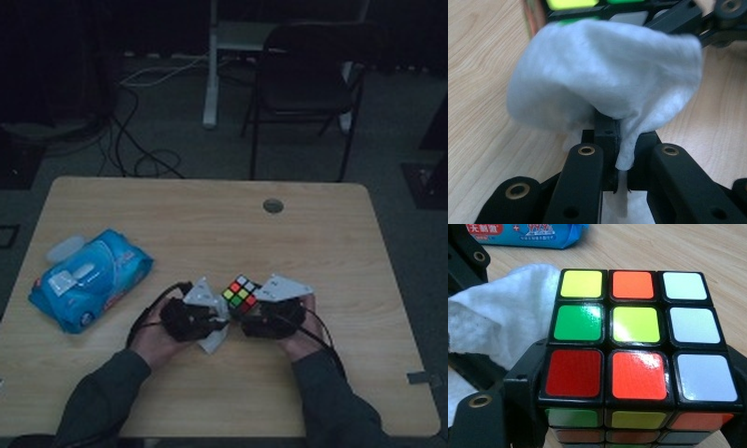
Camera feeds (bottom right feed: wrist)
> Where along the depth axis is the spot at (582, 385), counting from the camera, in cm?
6.2 centimeters
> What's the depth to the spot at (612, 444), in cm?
8.8 centimeters
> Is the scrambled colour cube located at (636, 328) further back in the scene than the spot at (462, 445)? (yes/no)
yes
